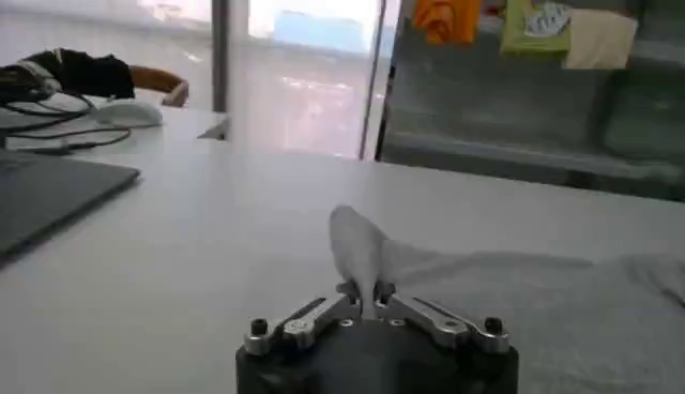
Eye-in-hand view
Guess how far the point at (x=598, y=73) is from the lens.
Around 4.5 feet

How far into the scene is the point at (x=76, y=276), counting from the camera?
Around 0.8 feet

How much distance separates the camera from the point at (x=538, y=140)?
Around 4.2 feet

How far off is the point at (x=221, y=15) from whoever took this picture?
Around 5.0 feet

